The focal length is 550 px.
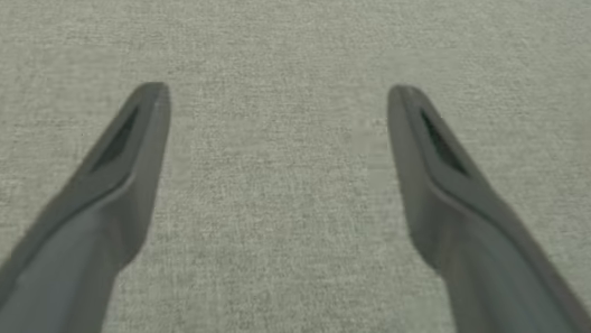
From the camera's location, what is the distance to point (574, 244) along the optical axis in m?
0.22

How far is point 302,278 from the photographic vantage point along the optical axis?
190 mm

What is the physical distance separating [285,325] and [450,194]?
0.366 ft

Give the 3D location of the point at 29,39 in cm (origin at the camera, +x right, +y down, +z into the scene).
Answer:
(-12.2, -5.8, 23.7)

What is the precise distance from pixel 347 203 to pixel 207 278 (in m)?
0.06

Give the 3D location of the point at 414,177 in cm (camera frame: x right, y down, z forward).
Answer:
(1.9, 0.1, 8.9)

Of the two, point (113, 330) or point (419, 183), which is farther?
point (113, 330)

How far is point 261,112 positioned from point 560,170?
132mm

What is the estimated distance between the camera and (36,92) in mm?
217

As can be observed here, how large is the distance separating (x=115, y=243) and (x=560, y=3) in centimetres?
36.4

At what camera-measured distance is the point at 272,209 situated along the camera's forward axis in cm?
20.4

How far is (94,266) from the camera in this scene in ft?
0.24

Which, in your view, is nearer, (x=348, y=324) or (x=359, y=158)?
(x=348, y=324)

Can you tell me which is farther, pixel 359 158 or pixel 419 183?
pixel 359 158

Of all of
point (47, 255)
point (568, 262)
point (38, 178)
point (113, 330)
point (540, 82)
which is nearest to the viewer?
point (47, 255)

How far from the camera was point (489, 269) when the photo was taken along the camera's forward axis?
2.87 inches

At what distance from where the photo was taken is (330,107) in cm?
24.3

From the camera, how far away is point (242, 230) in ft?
0.65

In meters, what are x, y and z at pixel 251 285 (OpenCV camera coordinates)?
(-0.014, 0.038, 0.185)

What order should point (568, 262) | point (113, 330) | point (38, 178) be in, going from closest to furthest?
point (113, 330), point (38, 178), point (568, 262)

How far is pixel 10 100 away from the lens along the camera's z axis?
0.697 feet

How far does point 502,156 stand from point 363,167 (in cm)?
6.5

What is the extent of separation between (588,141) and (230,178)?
0.562 ft
